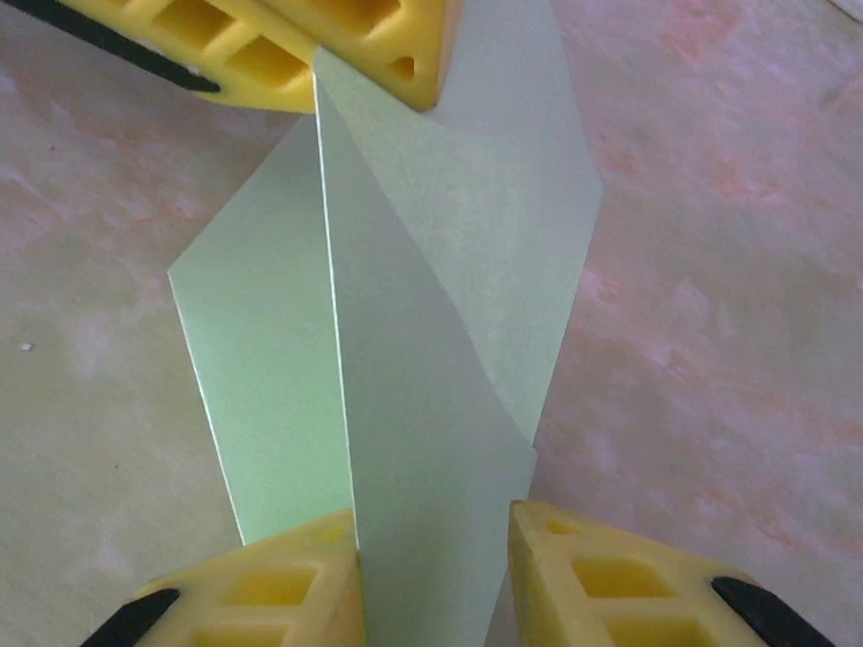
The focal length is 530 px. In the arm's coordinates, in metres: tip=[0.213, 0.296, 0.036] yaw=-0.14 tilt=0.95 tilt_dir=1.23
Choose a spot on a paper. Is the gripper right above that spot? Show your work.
Paper: at (252, 295)
Going straight down, the gripper lands at: (445, 529)
Error right in the image ≈ -0.041 m
Error up in the image ≈ 0.056 m
Image right, in the arm's axes = (cos(yaw), sin(yaw)) = (cos(-0.14), sin(-0.14)) = (0.990, -0.140)
Image up, in the arm's axes = (-sin(yaw), cos(yaw)) = (0.140, 0.990)
Move = error right × image right + error up × image up = -0.041 × (0.990, -0.140) + 0.056 × (0.140, 0.990) = (-0.033, 0.061) m
New position = tip + move = (0.213, 0.296) + (-0.033, 0.061) = (0.180, 0.357) m
Distance to move = √((-0.033)² + 0.061²) = 0.069 m
Lined up (within 0.02 m)? 0.069 ≥ 0.02, so no
